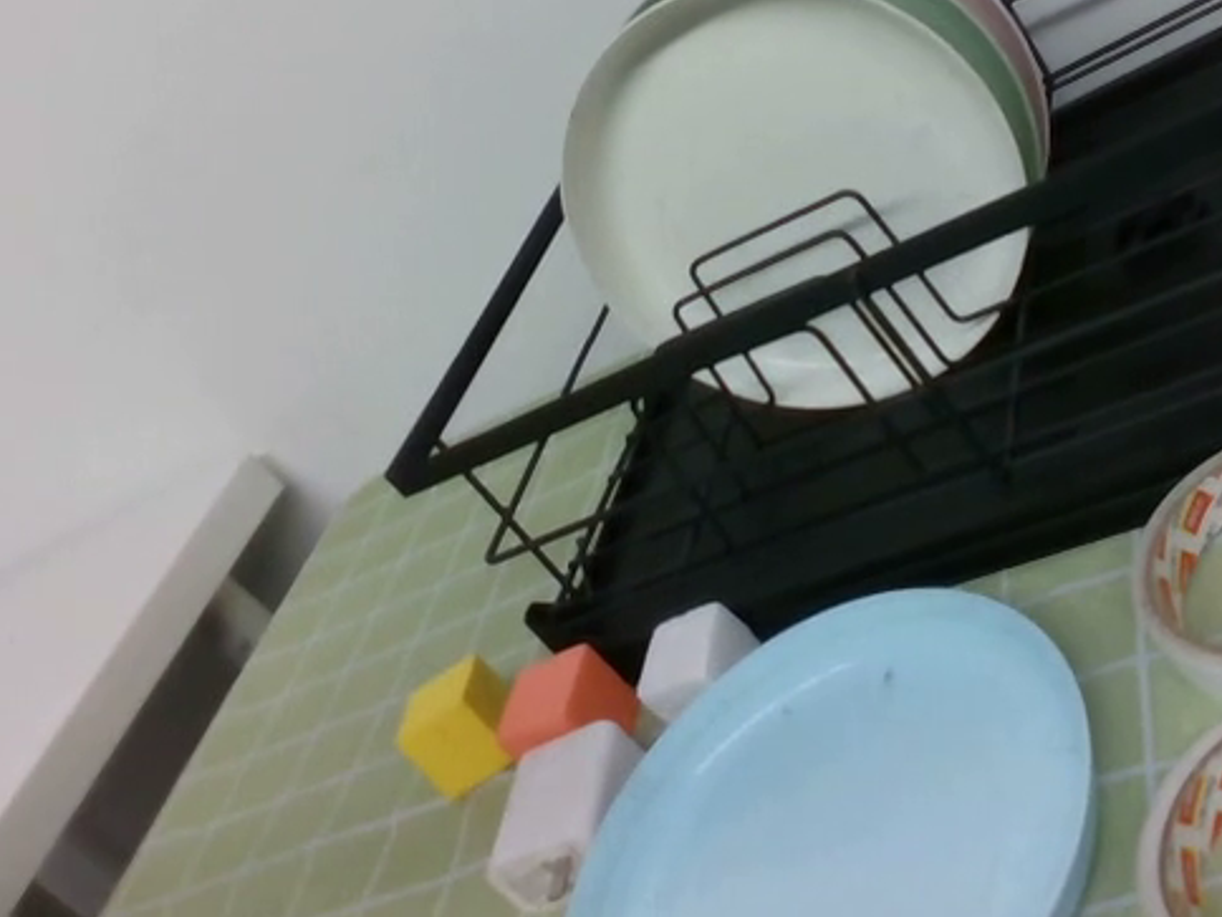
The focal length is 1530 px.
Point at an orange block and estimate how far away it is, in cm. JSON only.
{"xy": [564, 693], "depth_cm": 56.6}
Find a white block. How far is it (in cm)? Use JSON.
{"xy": [569, 781], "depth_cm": 53.3}
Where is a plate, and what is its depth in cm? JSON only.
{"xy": [889, 769], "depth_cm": 48.6}
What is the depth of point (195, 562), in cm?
96.9
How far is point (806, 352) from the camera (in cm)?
63.3
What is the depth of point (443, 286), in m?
0.91
